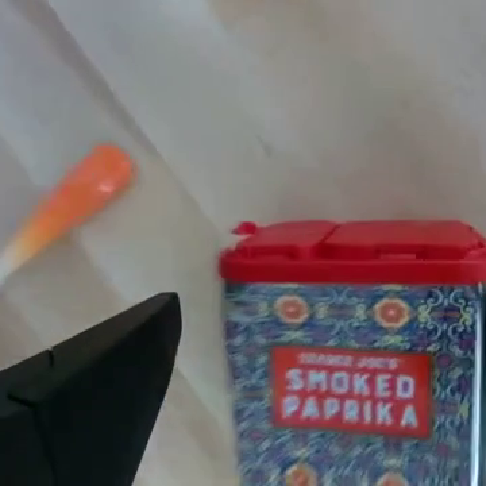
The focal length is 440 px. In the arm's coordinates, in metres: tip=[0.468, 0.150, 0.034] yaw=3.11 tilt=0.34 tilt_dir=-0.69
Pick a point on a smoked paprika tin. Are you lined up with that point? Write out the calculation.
Smoked paprika tin: at (359, 297)
Spot straight below the gripper: (347, 314)
Gap right in the image ≈ 0.005 m
Gap up in the image ≈ 0.008 m
Image right, in the arm's axes = (cos(yaw), sin(yaw)) = (cos(3.11), sin(3.11)) = (-1.000, 0.032)
Image up, in the arm's axes = (-sin(yaw), cos(yaw)) = (-0.032, -1.000)
Move = gap right × image right + gap up × image up = 0.005 × (-1.000, 0.032) + 0.008 × (-0.032, -1.000) = (-0.005, -0.008) m
Goal = tip + move = (0.468, 0.150) + (-0.005, -0.008) = (0.463, 0.142) m
Length of the move = √((-0.005)² + (-0.008)²) = 0.009 m
Lined up (within 0.02 m)? 0.009 < 0.02, so yes
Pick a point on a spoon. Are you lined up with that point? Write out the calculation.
Spoon: at (99, 177)
Spot straight below the gripper: (347, 314)
Gap right in the image ≈ -0.091 m
Gap up in the image ≈ 0.032 m
Image right, in the arm's axes = (cos(yaw), sin(yaw)) = (cos(3.11), sin(3.11)) = (-1.000, 0.032)
Image up, in the arm's axes = (-sin(yaw), cos(yaw)) = (-0.032, -1.000)
Move = gap right × image right + gap up × image up = -0.091 × (-1.000, 0.032) + 0.032 × (-0.032, -1.000) = (0.090, -0.035) m
Goal = tip + move = (0.468, 0.150) + (0.090, -0.035) = (0.558, 0.115) m
Length of the move = √(0.090² + (-0.035)²) = 0.097 m
Lined up (within 0.02 m)? 0.097 ≥ 0.02, so no
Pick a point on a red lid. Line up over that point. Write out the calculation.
Red lid: at (369, 251)
Spot straight below the gripper: (347, 314)
Gap right in the image ≈ 0.006 m
Gap up in the image ≈ 0.018 m
Image right, in the arm's axes = (cos(yaw), sin(yaw)) = (cos(3.11), sin(3.11)) = (-1.000, 0.032)
Image up, in the arm's axes = (-sin(yaw), cos(yaw)) = (-0.032, -1.000)
Move = gap right × image right + gap up × image up = 0.006 × (-1.000, 0.032) + 0.018 × (-0.032, -1.000) = (-0.007, -0.018) m
Goal = tip + move = (0.468, 0.150) + (-0.007, -0.018) = (0.461, 0.132) m
Length of the move = √((-0.007)² + (-0.018)²) = 0.019 m
Lined up already (within 0.02 m)? 0.019 < 0.02, so yes
